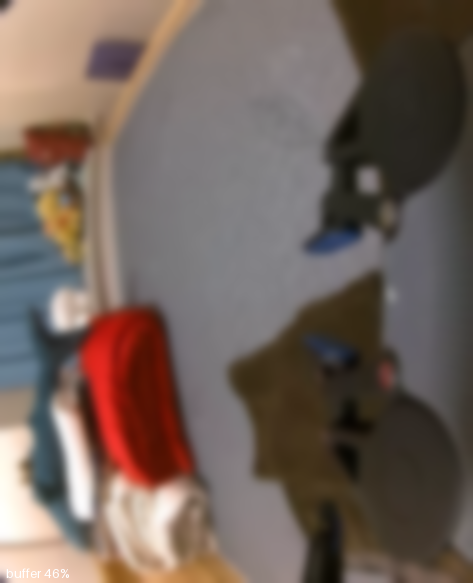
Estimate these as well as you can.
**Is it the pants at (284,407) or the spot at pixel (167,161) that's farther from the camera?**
The spot at pixel (167,161) is more distant.

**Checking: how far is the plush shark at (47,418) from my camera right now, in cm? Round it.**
Estimated at 67 centimetres.

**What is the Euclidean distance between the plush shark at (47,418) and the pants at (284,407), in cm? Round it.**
Estimated: 83 centimetres.

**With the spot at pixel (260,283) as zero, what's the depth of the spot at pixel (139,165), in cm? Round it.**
Something like 39 centimetres.

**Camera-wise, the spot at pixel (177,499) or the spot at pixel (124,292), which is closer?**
The nearer one is the spot at pixel (177,499).

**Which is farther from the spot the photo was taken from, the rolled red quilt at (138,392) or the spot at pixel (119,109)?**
That's the spot at pixel (119,109).

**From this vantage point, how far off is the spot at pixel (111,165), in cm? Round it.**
The depth is 111 centimetres.

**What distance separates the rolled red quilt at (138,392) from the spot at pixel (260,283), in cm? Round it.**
51 centimetres

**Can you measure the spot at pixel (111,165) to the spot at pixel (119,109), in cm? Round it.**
Close to 32 centimetres.

